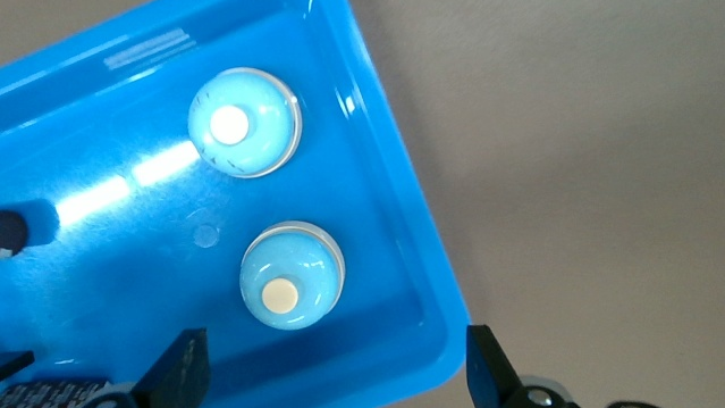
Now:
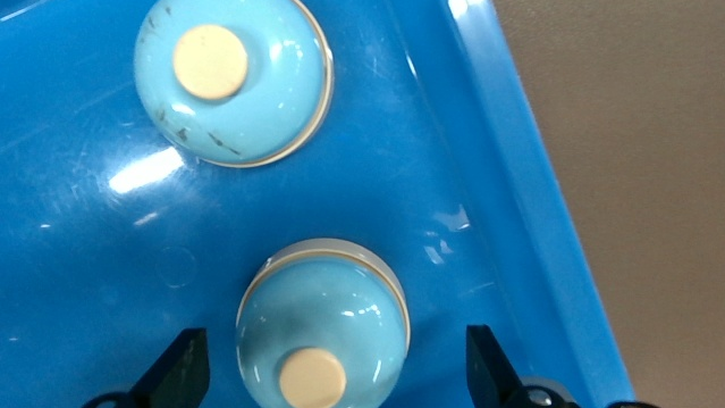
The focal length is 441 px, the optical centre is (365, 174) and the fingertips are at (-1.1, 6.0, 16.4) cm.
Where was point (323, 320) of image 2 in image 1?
[290, 265]
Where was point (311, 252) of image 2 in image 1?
[285, 228]
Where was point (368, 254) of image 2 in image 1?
[319, 230]
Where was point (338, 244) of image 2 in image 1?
[301, 224]
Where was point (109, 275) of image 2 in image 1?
[167, 240]
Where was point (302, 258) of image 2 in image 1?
[280, 231]
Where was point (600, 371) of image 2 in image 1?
[451, 308]
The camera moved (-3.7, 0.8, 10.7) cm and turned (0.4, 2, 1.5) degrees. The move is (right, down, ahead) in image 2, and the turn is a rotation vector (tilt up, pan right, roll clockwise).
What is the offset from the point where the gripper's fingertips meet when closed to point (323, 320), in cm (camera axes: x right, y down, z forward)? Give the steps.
Match in image 1: (290, 265)
Lens distortion: small
Without the rotation = (290, 265) rotated by (-0.4, -2, -1.5) degrees = (276, 271)
Parallax in y = 271 - 320 = -49 px
Pixels from centre = 271 - 174 = 97 px
Depth = (focal length * move down - pixels from centre * move ahead) / parallax = (441 * 0.8 - 97 * 10.7) / (-49) = (352.8 - 1037.9) / (-49) = -685.1 / (-49) = 14.0 cm
Right of the camera = (x - centre x) * depth / focal length = (323 - 365) * 14.0 / 441 = -1.3 cm
Down from the camera = (y - centre y) * depth / focal length = (320 - 174) * 14.0 / 441 = 4.6 cm
From the fingertips = (right, down, depth) - fingertips = (-1.3, 4.6, 14.0) - (-1.1, 6.0, 16.4) = (-0.2, -1.4, -2.4) cm
Between the fingers? maybe
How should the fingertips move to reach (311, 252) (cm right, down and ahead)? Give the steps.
Match in image 1: (285, 228)
Lens distortion: small
Without the rotation = (285, 228) rotated by (-0.4, -2, -1.5) degrees = (270, 234)
Parallax in x = 270 - 311 = -41 px
Pixels from centre = 270 - 365 = -95 px
Depth = (focal length * move right - pixels from centre * move ahead) / parallax = (441 * (-3.7) - (-95) * 10.7) / (-41) = (-1631.7 - (-1016.5)) / (-41) = -615.2 / (-41) = 15.0 cm
Right of the camera = (x - centre x) * depth / focal length = (311 - 365) * 15.0 / 441 = -1.8 cm
Down from the camera = (y - centre y) * depth / focal length = (252 - 174) * 15.0 / 441 = 2.7 cm
From the fingertips = (right, down, depth) - fingertips = (-1.8, 2.7, 15.0) - (-1.1, 6.0, 16.4) = (-0.7, -3.3, -1.4) cm
Between the fingers? no
